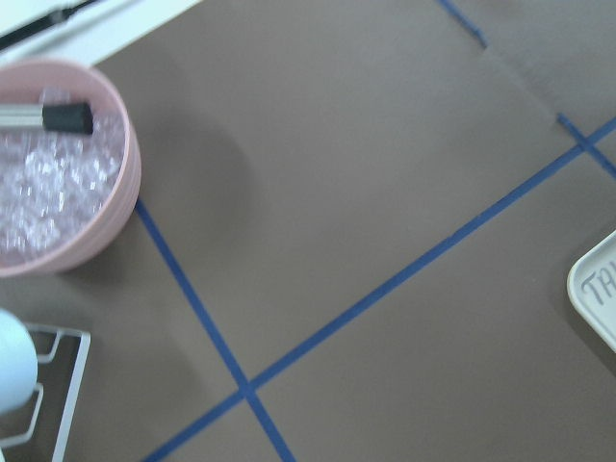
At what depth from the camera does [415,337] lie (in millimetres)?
418

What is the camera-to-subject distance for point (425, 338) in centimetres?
41.6

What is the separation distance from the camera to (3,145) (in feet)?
1.474

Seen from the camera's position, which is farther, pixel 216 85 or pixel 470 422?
pixel 216 85

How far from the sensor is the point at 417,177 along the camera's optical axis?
0.472 meters

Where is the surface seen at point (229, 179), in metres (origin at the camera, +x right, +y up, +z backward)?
(-0.087, 0.060, -0.495)

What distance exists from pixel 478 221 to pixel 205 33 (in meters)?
0.406

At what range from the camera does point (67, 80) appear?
44.1 cm

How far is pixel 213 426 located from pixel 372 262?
0.214m

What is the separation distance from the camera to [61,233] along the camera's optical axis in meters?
0.427

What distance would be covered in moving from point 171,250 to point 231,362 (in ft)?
0.441

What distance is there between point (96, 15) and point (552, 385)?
2.131ft

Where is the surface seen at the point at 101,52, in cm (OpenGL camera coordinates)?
(-25.4, 22.2, -54.8)

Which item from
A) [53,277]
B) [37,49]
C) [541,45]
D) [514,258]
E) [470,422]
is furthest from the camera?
[37,49]

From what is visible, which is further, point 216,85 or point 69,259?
point 216,85

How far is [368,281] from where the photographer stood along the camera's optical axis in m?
0.440

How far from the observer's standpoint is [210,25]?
0.573m

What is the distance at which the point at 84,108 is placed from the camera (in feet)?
1.422

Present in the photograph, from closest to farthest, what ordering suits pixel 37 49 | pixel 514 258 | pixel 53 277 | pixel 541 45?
pixel 514 258 → pixel 53 277 → pixel 541 45 → pixel 37 49

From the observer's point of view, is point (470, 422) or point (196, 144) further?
point (196, 144)

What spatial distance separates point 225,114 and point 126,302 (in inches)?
9.37

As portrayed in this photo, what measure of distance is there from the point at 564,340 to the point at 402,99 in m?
0.295

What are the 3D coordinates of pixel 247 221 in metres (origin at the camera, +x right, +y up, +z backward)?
(-0.064, 0.013, -0.476)
